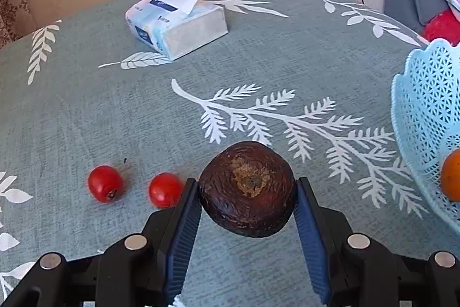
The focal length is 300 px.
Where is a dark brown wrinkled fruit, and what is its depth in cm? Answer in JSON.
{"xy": [245, 184], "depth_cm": 10.9}
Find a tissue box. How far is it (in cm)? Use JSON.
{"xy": [155, 22], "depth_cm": 33.5}
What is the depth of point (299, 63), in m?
0.317
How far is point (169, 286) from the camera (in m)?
0.068
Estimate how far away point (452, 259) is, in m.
0.061
